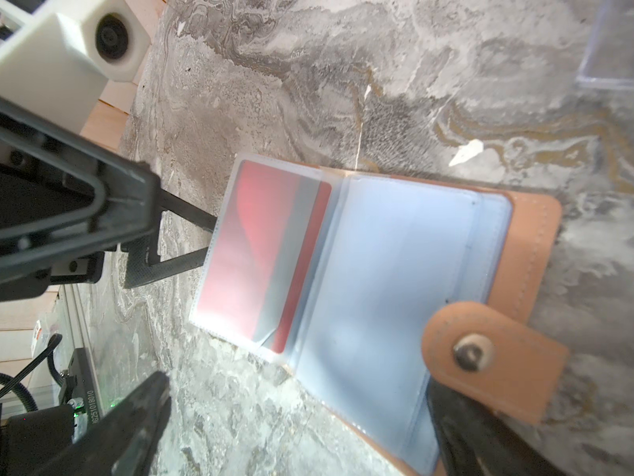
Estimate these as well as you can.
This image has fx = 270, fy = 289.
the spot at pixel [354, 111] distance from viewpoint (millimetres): 148
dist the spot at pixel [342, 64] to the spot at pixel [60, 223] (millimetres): 155
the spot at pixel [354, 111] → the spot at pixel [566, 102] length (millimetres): 85
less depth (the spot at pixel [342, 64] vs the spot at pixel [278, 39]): spot at pixel [342, 64]
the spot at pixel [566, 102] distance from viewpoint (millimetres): 97
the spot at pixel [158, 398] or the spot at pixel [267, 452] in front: spot at pixel [158, 398]
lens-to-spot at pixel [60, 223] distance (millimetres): 62
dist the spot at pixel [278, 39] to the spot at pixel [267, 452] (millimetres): 256
